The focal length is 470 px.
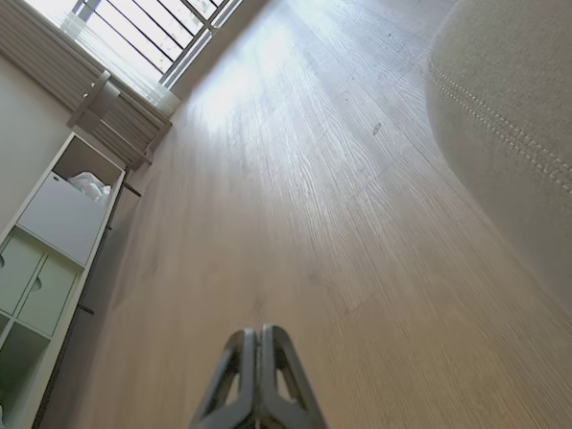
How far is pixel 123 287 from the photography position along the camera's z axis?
1963mm

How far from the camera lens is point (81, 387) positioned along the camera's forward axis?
1.614 metres

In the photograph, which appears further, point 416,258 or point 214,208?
point 214,208

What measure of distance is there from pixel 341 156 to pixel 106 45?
281.7cm

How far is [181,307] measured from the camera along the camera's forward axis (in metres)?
1.382

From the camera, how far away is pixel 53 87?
10.928 ft

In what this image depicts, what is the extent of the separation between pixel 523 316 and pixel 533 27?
398 millimetres

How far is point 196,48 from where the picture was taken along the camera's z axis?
3522 millimetres

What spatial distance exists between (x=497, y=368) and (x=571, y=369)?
83mm

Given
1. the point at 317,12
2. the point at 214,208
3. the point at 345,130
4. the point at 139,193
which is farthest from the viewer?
the point at 139,193

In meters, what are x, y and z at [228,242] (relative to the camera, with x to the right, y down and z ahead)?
(-0.171, 0.084, 1.402)

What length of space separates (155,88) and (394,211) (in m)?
2.928

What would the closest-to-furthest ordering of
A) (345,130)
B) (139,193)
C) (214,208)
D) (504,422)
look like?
(504,422) → (345,130) → (214,208) → (139,193)

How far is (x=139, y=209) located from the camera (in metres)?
2.546

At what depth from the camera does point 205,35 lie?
3.497 meters

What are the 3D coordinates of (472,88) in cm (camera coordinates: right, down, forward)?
(13.7, -9.1, 36.9)

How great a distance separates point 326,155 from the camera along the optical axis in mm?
1272

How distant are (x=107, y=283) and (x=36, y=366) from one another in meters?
0.731

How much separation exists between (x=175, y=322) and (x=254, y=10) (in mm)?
2680

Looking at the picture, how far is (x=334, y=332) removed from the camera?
82.3 centimetres

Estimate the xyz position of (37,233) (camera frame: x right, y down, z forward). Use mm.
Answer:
(-981, 75, 1812)

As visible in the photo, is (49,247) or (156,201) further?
(156,201)

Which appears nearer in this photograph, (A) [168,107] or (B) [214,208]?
(B) [214,208]
